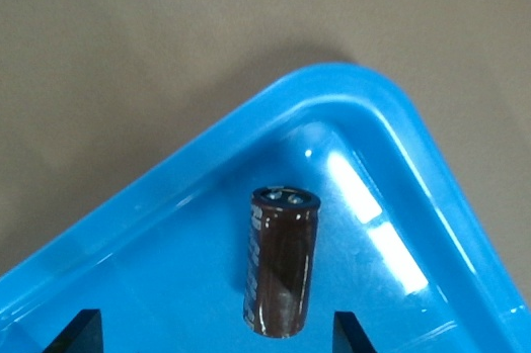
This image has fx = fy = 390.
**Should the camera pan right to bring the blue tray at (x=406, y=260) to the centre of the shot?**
yes

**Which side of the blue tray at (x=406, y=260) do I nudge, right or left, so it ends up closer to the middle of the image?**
right

